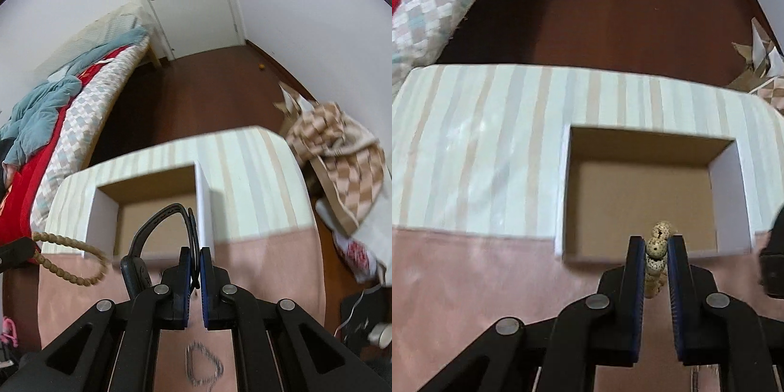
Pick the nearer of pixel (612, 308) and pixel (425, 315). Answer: pixel (612, 308)
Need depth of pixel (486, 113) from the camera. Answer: approximately 34 cm
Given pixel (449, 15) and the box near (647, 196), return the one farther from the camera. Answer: pixel (449, 15)
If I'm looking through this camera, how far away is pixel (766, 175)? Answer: approximately 34 cm
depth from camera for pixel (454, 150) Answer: approximately 33 cm
